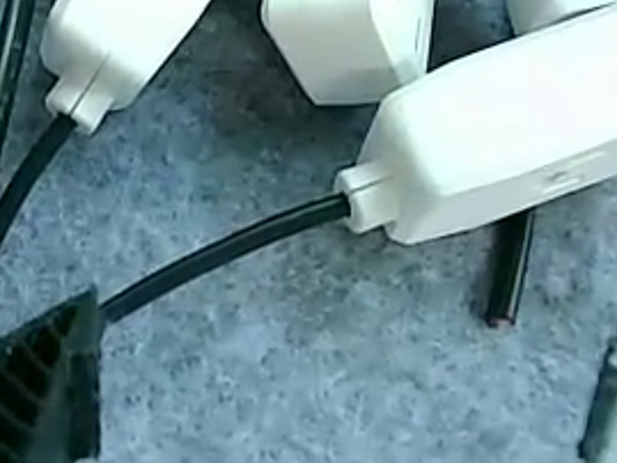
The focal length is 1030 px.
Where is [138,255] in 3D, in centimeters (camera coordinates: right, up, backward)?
(-2.8, -0.4, -17.3)

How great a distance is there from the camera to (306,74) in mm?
170

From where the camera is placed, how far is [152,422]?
0.545 ft

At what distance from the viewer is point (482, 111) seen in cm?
15.8

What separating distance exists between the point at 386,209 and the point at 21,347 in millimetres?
68

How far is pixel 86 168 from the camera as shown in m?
0.17

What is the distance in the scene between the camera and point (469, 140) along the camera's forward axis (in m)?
0.16

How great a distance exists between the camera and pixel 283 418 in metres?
0.17

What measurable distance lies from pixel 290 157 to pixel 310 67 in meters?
0.02

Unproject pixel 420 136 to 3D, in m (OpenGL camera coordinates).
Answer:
(0.016, 0.014, -0.156)

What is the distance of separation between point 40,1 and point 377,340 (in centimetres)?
8.4

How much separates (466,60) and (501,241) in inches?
1.53

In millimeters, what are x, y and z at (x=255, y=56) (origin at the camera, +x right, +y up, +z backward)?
(-9, 32, -187)

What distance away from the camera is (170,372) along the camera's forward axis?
16.9 cm

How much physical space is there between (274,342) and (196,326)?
0.01 m

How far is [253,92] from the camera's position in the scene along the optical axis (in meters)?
0.18

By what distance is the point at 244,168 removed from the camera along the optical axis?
18.1cm

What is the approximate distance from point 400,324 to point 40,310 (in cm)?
6.0
